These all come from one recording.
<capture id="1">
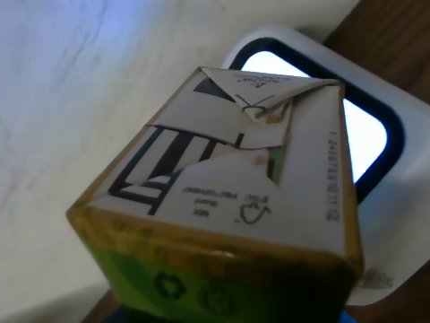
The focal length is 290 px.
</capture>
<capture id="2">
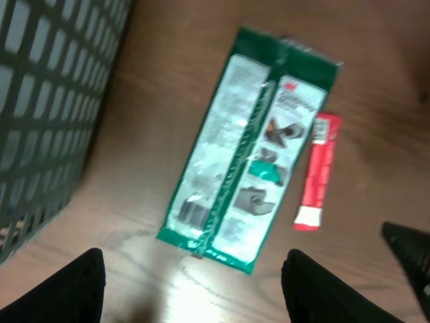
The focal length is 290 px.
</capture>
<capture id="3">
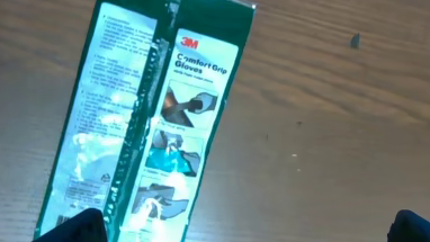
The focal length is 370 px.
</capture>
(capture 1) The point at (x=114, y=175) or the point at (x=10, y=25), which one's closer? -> The point at (x=114, y=175) is in front.
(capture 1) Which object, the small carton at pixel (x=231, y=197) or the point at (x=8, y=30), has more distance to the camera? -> The point at (x=8, y=30), it's more distant.
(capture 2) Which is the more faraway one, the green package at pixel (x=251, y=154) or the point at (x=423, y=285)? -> The green package at pixel (x=251, y=154) is further away.
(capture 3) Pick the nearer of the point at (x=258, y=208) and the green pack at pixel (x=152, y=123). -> It's the green pack at pixel (x=152, y=123).
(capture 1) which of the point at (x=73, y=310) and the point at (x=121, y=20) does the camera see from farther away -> The point at (x=73, y=310) sits farther back.
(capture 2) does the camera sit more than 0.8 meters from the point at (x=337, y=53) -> No
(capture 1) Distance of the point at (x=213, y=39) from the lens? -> Somewhere near 0.184 meters.
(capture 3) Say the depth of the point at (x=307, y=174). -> About 0.400 meters.
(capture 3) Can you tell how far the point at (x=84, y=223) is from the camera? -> Estimated at 0.092 meters.
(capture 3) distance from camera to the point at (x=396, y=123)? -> Roughly 0.406 meters from the viewpoint.
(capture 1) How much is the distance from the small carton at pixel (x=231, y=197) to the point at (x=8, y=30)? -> Around 0.153 meters.
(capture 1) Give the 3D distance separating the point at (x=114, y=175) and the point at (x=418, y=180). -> They're about 0.105 meters apart.
